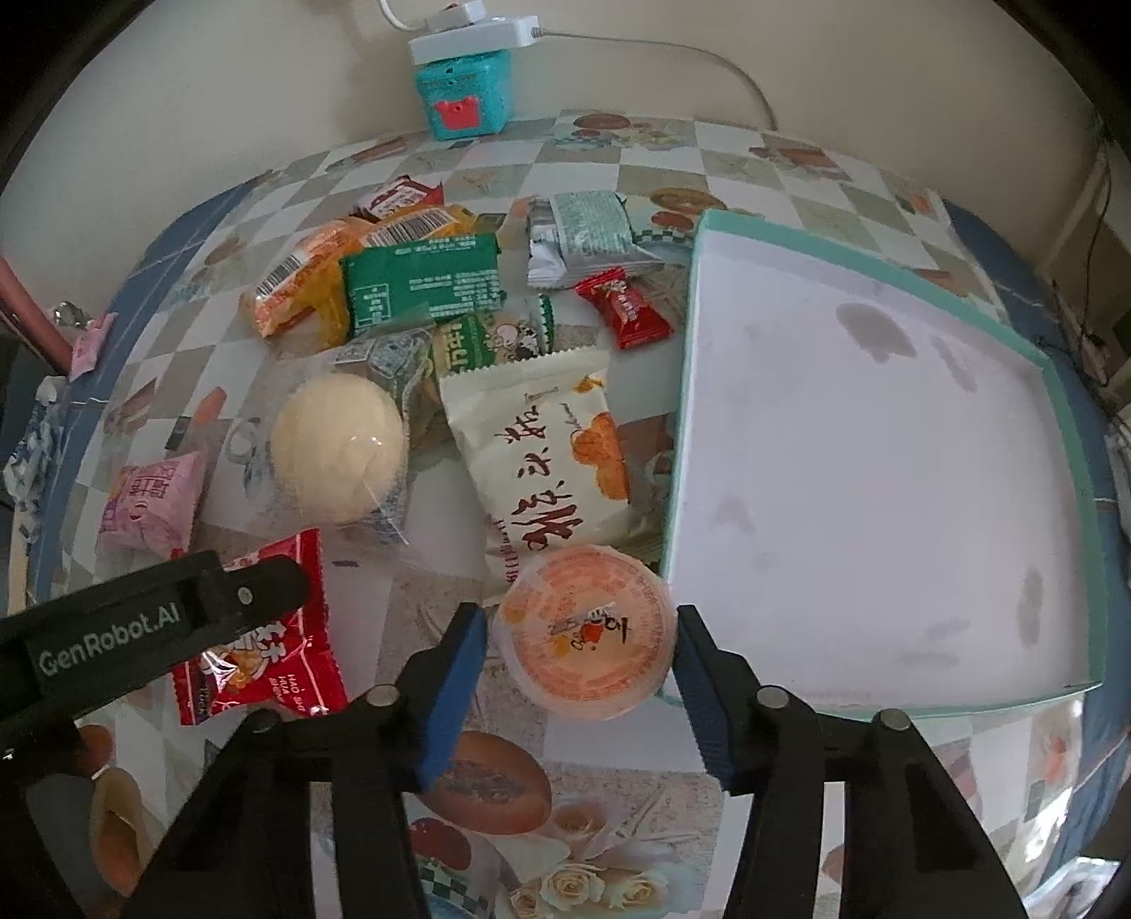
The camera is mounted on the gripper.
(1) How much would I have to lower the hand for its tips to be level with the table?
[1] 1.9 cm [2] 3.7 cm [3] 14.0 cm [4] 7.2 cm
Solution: [1] 1.9 cm
